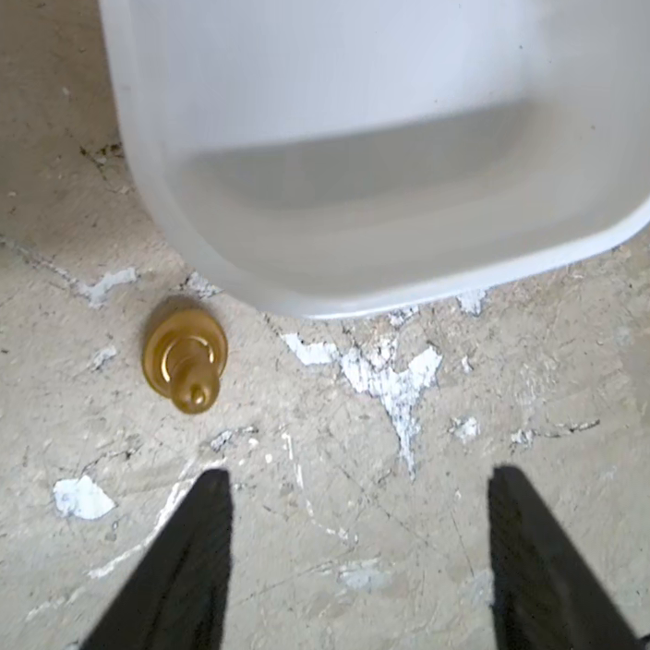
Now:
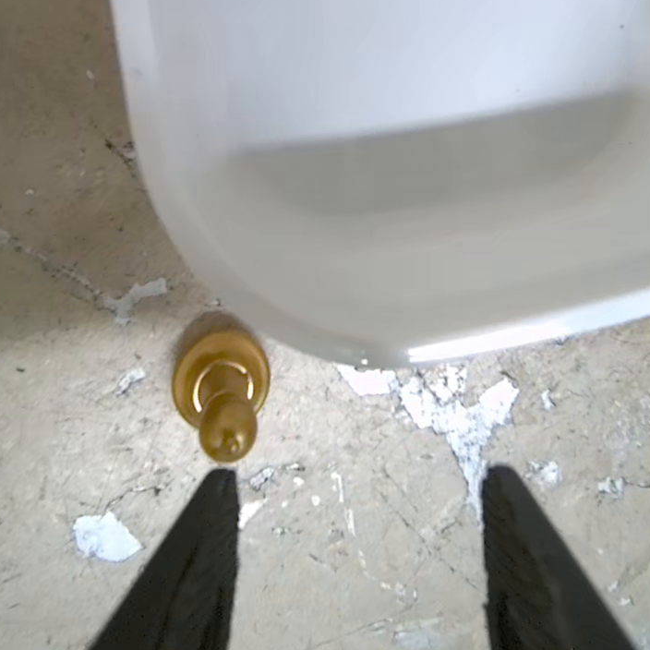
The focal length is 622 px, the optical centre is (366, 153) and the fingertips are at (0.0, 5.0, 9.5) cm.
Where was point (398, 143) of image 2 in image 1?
[335, 146]
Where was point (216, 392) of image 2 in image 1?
[181, 361]
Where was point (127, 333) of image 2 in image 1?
[101, 316]
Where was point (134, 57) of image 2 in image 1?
[123, 76]
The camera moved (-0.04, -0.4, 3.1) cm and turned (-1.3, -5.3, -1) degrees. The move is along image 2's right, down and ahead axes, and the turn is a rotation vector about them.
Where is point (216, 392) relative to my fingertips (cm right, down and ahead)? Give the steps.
Same point in image 1: (181, 361)
Lens distortion: small
Corrected for the turn = (181, 361) rotated by (1.3, 5.3, 1) degrees = (240, 338)
Parallax in y = 338 − 392 = -54 px
Pixels from centre = 338 − 153 = 185 px
Depth = (focal length × move down − pixels from centre × move ahead) ÷ parallax = (622 × (-0.4) − 185 × 3.1) ÷ (-54) = (-248.8 − 573.5) ÷ (-54) = -822.3 ÷ (-54) = 15.2 cm
Right of the camera ≈ -3.7 cm
Down from the camera ≈ 5.5 cm
From the fingertips = (right, down, depth) − fingertips = (-3.7, 5.5, 15.2) − (0.0, 5.0, 9.5) = (-3.7, 0.5, 5.7) cm
Between the fingers? no
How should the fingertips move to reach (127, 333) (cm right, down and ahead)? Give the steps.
Same point in image 1: (101, 316)
Lens distortion: small
Corrected for the turn = (101, 316) rotated by (1.3, 5.3, 1) degrees = (165, 292)
Parallax in y = 292 − 333 = -41 px
Pixels from centre = 292 − 153 = 139 px
Depth = (focal length × move down − pixels from centre × move ahead) ÷ parallax = (622 × (-0.4) − 139 × 3.1) ÷ (-41) = (-248.8 − 430.9) ÷ (-41) = -679.7 ÷ (-41) = 16.6 cm
Right of the camera ≈ -6.4 cm
Down from the camera ≈ 4.5 cm
From the fingertips = (right, down, depth) − fingertips = (-6.4, 4.5, 16.6) − (0.0, 5.0, 9.5) = (-6.4, -0.5, 7.1) cm
Between the fingers? no
